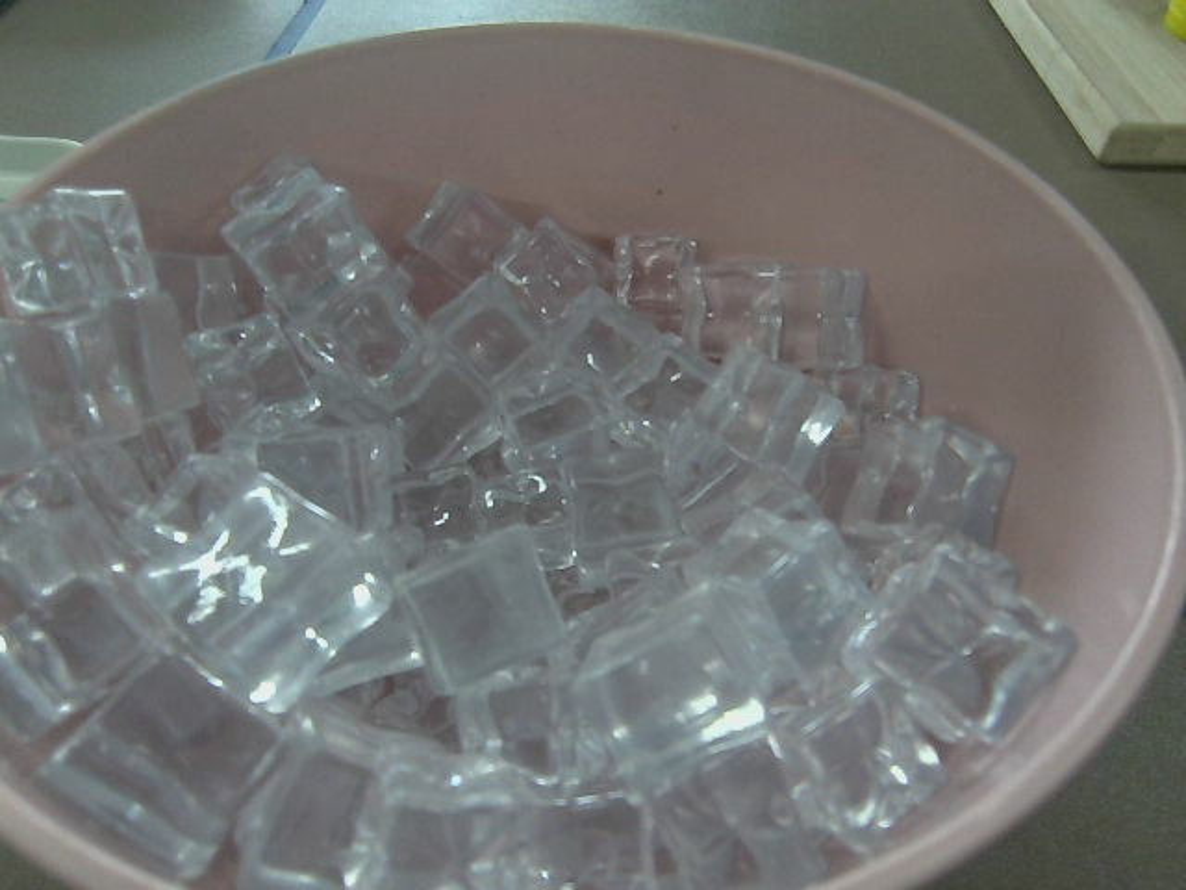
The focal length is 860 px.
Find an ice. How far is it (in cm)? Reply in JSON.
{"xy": [162, 764], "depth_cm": 10.7}
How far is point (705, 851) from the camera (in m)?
0.112
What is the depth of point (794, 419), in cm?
18.0
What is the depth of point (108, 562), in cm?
12.2
